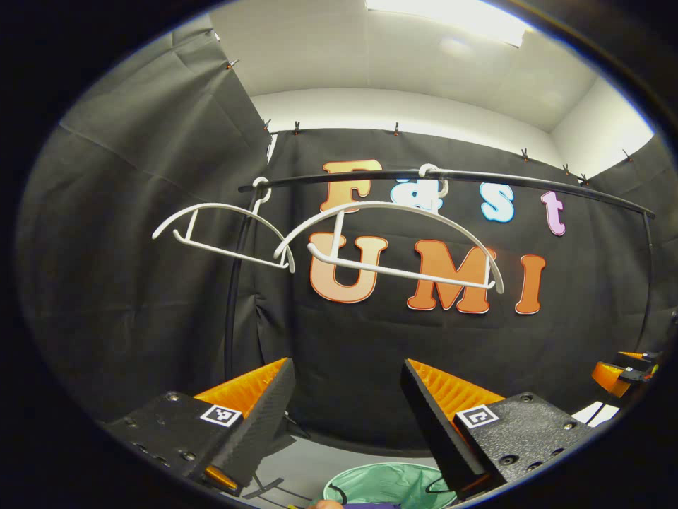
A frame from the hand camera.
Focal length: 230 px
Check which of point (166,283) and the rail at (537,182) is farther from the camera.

point (166,283)

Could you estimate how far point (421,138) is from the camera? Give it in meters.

0.944

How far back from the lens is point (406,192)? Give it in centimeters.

88.9

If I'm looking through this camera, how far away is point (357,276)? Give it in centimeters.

88.5

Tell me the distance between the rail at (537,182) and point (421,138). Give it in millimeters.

906

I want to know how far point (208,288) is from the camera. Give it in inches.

27.1

